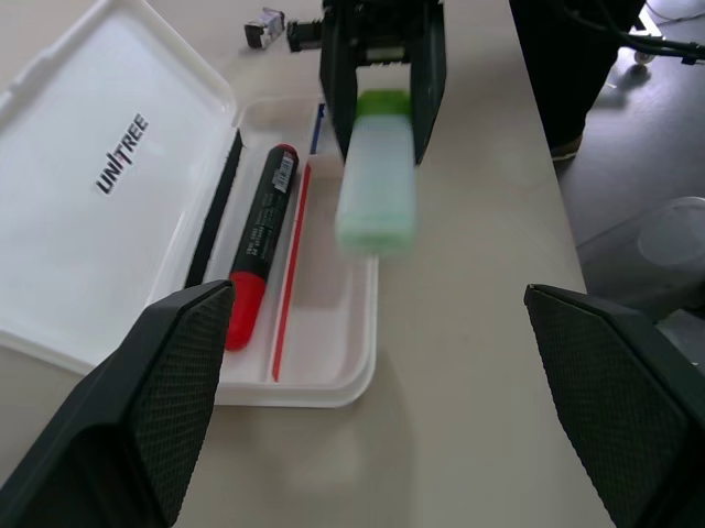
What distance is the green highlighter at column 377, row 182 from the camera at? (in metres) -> 0.156 m
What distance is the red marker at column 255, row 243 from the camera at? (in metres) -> 0.201 m
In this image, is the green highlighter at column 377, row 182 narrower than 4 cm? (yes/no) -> Yes
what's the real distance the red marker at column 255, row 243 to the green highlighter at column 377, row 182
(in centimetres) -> 7.3 cm
